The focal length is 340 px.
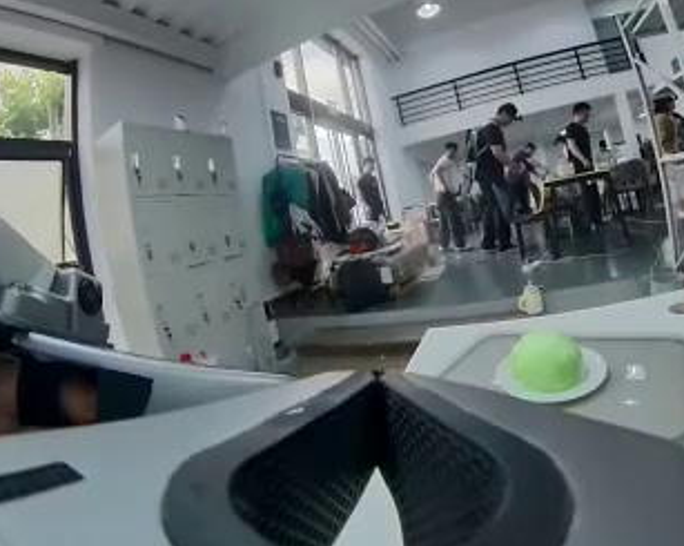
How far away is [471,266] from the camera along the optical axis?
3.265m

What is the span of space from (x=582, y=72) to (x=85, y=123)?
5.310 meters

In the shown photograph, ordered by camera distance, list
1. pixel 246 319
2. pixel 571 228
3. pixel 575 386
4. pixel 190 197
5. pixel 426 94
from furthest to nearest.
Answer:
1. pixel 426 94
2. pixel 571 228
3. pixel 246 319
4. pixel 190 197
5. pixel 575 386

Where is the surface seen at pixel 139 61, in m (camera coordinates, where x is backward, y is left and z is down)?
(-2.055, 1.599, -1.521)

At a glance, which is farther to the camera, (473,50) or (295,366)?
(473,50)

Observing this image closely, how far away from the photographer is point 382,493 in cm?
32.9

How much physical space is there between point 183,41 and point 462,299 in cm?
307.2

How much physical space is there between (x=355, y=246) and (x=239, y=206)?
118.6 cm

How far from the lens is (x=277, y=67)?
11.676 ft

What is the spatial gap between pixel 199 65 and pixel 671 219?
3.785m

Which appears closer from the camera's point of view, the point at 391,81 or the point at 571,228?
the point at 571,228

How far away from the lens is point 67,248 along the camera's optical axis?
6.793 ft

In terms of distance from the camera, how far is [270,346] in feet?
8.553

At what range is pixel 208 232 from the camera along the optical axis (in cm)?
216.3

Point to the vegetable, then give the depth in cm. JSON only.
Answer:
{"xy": [544, 357], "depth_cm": 39.1}

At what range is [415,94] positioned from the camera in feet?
13.493

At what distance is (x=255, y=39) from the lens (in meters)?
2.415

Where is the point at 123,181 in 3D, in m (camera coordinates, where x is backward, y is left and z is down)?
(-1.692, 1.238, -0.464)
